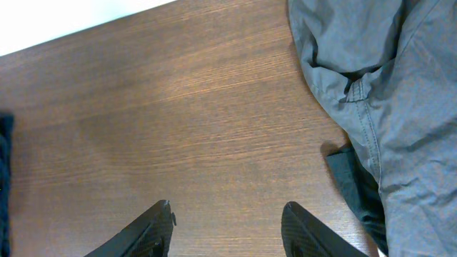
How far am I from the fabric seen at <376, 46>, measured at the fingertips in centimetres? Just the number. 25.1
